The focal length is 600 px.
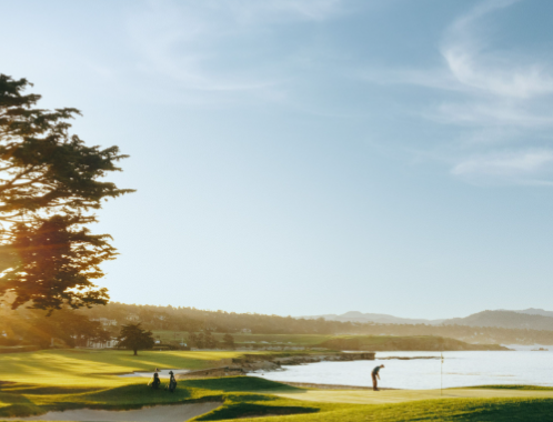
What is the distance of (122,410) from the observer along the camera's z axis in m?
25.4

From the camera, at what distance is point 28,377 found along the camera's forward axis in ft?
141

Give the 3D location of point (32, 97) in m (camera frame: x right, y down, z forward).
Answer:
(-13.23, -6.05, 36.05)

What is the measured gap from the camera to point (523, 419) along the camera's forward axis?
55.6 feet

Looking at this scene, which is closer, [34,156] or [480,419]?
[480,419]

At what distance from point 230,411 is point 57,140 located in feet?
66.3

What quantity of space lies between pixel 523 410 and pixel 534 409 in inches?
16.5

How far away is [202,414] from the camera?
22.9 metres

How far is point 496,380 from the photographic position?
221 feet

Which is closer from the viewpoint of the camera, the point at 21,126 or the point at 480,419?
the point at 480,419

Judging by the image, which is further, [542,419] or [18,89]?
[18,89]

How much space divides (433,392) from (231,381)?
46.1 ft

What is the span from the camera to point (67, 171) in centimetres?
3463

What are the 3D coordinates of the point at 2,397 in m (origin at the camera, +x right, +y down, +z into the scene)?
(-11.55, 8.07, 26.47)

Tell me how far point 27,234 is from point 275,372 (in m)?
46.7

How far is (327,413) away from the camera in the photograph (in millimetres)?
20166

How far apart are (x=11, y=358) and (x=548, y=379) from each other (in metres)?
62.3

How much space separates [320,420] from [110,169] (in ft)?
75.7

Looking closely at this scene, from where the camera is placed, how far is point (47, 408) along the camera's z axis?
78.8ft

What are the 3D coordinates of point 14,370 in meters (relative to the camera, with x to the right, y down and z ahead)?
(-20.16, 12.68, 48.50)

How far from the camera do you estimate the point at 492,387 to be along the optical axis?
97.4ft
